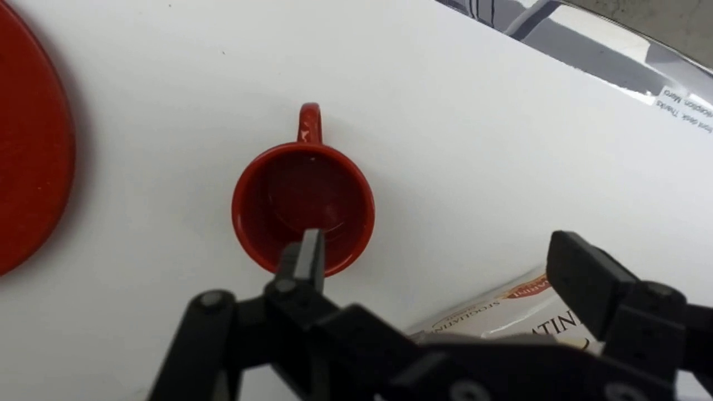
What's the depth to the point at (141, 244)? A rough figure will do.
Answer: 14 in
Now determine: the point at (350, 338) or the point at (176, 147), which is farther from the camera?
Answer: the point at (176, 147)
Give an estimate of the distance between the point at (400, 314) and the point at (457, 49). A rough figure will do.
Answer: 9 in
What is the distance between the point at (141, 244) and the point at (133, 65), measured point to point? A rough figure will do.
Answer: 6 in
